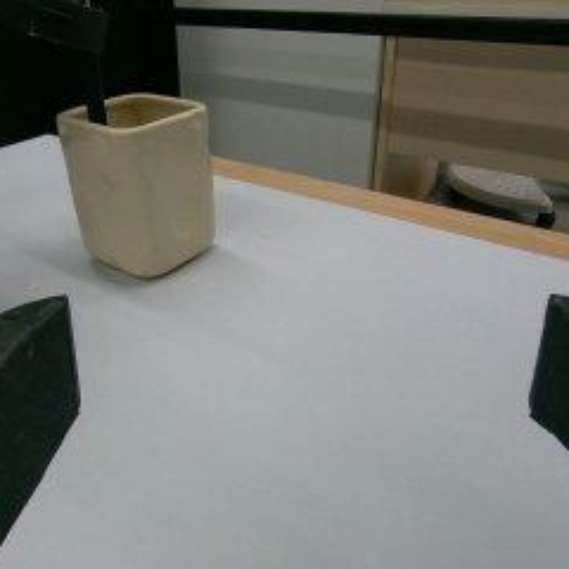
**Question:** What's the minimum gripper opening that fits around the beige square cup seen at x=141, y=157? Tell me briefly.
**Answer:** The beige square cup seen at x=141, y=157: about 0.096 meters.

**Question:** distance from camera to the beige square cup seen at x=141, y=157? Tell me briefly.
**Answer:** Depth: 0.309 meters.

